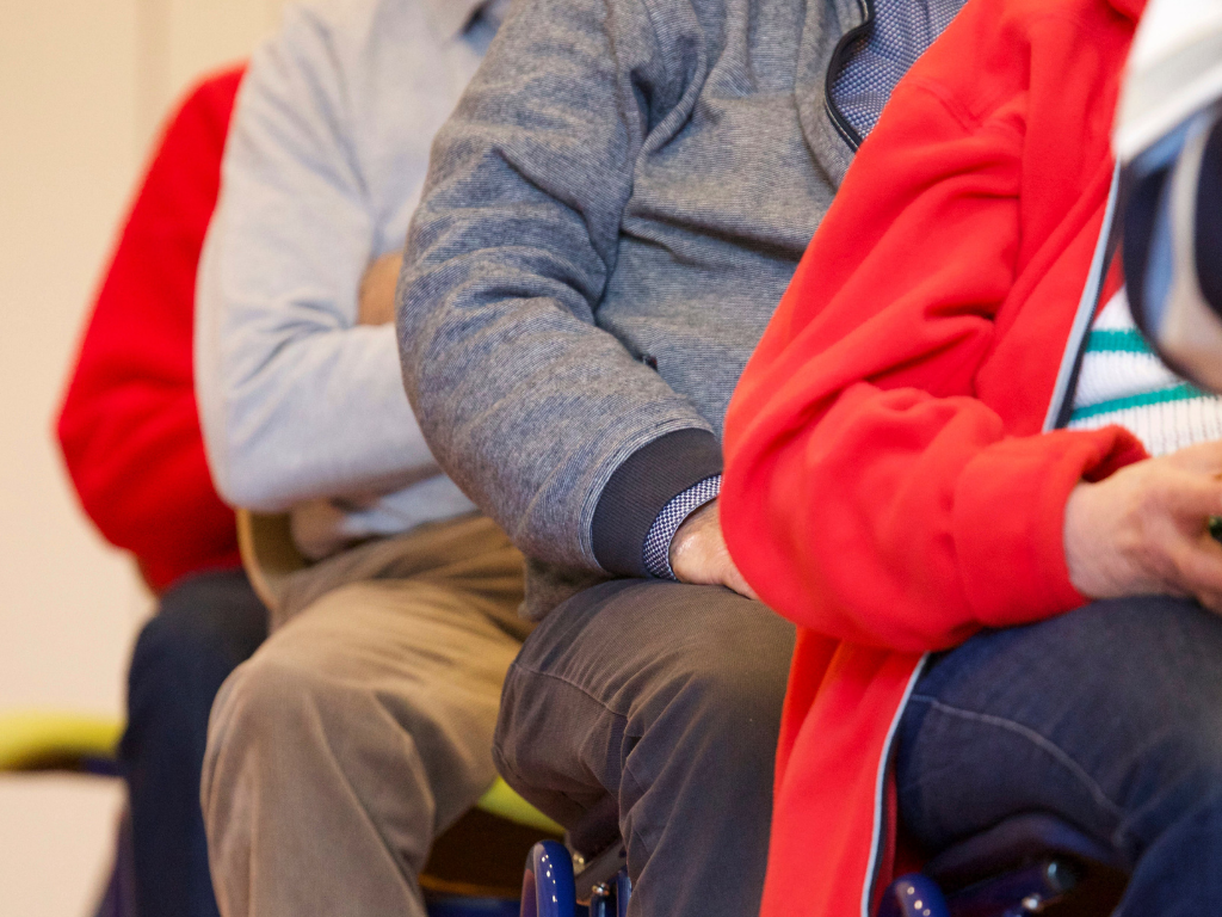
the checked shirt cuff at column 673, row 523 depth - 126 cm
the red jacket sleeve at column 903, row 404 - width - 21 cm
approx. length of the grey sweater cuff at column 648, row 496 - 11 cm
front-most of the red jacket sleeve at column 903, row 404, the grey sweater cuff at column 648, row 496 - The red jacket sleeve
